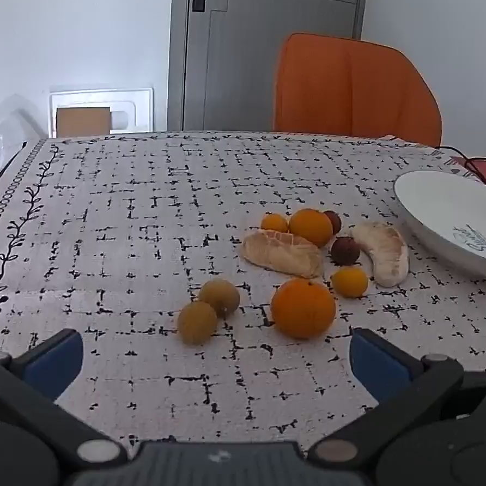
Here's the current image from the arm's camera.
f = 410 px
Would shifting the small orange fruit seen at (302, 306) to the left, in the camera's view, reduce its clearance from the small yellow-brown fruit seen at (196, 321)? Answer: yes
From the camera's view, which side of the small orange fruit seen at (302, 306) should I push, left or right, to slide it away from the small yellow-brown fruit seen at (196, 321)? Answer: left
